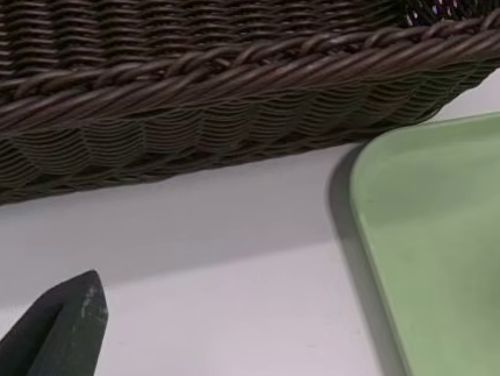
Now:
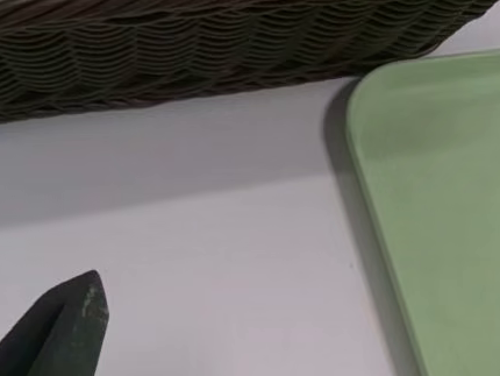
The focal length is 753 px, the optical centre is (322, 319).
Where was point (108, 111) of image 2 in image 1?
[121, 186]
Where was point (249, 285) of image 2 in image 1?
[259, 354]
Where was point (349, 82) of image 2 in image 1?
[352, 148]
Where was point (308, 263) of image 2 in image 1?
[317, 330]
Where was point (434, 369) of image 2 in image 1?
out of view
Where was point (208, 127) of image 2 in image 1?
[217, 198]
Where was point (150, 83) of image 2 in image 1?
[160, 160]
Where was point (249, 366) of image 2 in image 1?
out of view
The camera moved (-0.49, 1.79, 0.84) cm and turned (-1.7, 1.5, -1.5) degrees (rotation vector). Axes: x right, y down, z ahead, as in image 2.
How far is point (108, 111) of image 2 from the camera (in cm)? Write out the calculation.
Match in image 1: (121, 186)
Lens distortion: small
With the camera's turn undone = (121, 186) rotated by (1.7, -1.5, 1.5) degrees = (102, 156)
Parallax in y = 156 - 111 = 45 px
Pixels from centre = 156 - 319 = -163 px
Depth = (focal length * move down - pixels from centre * move ahead) / parallax = (753 * 1.79 - (-163) * 0.84) / 45 = (1347.87 - (-136.92)) / 45 = 1484.79 / 45 = 33.0 cm
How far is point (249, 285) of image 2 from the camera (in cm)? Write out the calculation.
Match in image 1: (259, 354)
Lens distortion: small
With the camera's turn undone = (259, 354) rotated by (1.7, -1.5, 1.5) degrees = (239, 330)
Parallax in y = 330 - 285 = 45 px
Pixels from centre = 330 - 319 = 11 px
Depth = (focal length * move down - pixels from centre * move ahead) / parallax = (753 * 1.79 - 11 * 0.84) / 45 = (1347.87 - 9.24) / 45 = 1338.63 / 45 = 29.7 cm
